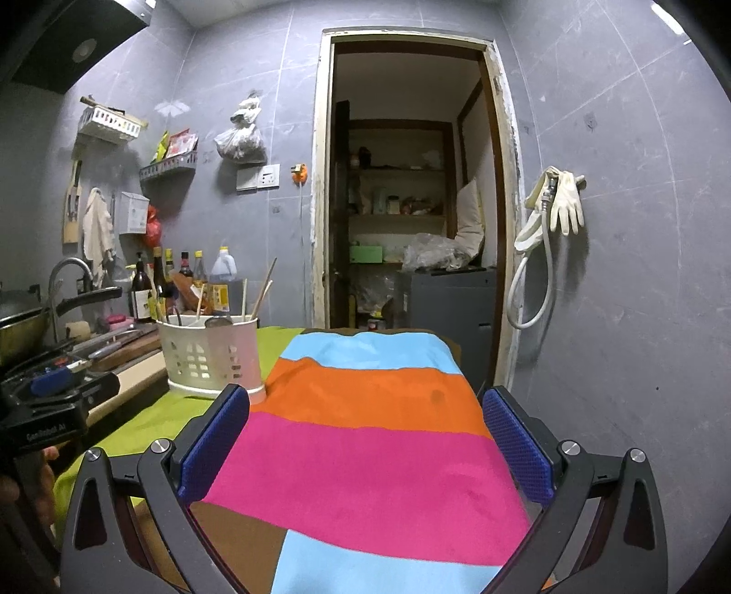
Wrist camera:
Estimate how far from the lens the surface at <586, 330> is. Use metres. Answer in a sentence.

Seen from the camera, the surface at <586, 330> lies at a depth of 0.64 meters.

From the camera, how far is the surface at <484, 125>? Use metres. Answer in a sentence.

The z-distance from the camera to the surface at <484, 125> is 1.33 meters.

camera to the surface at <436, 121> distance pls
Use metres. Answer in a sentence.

The surface at <436, 121> lies at roughly 1.91 meters from the camera.

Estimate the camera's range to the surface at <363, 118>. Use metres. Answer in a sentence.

From the viewpoint of this photo, the surface at <363, 118> is 1.94 meters away.

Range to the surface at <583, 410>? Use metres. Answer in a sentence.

From where the picture was taken, the surface at <583, 410> is about 0.60 meters away.

